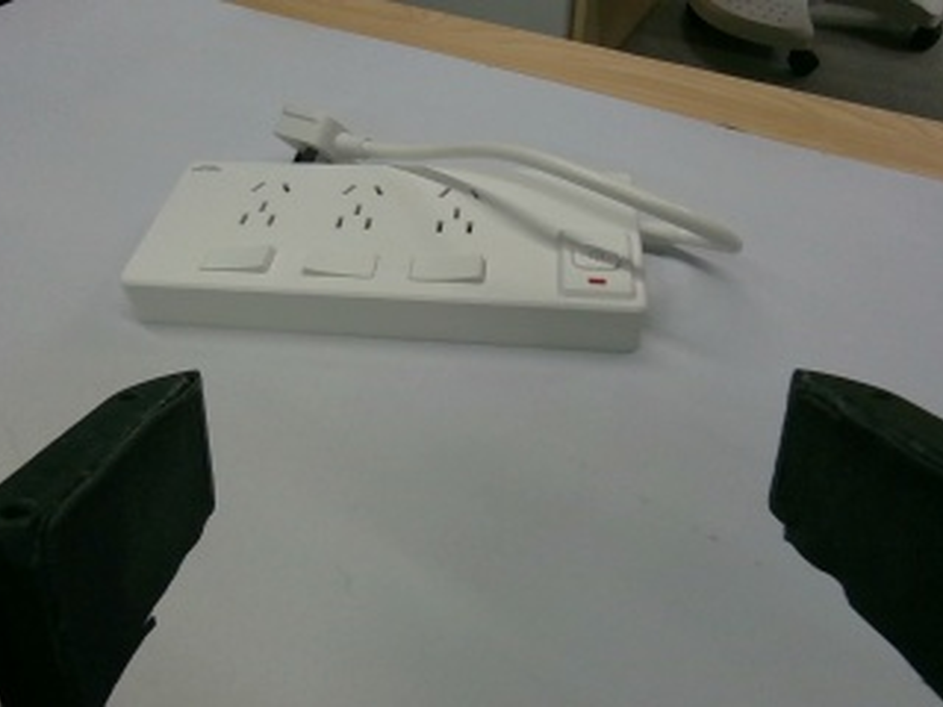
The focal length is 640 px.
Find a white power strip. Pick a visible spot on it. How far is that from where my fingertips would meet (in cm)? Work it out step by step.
Where the fingertips would meet: pixel (485, 390), depth ≈ 11.2 cm
White power strip: pixel (328, 248), depth ≈ 26.8 cm
Ahead = object depth - fingertip depth = 26.8 - 11.2 = 15.6 cm
Right of the fingertips ≈ -5.3 cm
Down from the fingertips ≈ -5.0 cm
Total distance = √(ahead² + right² + down²) = √(15.6² + (-5.3)² + (-5.0)²) = 17.2 cm
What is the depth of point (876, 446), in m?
0.075
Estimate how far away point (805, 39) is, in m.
1.532
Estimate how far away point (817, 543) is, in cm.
8.5
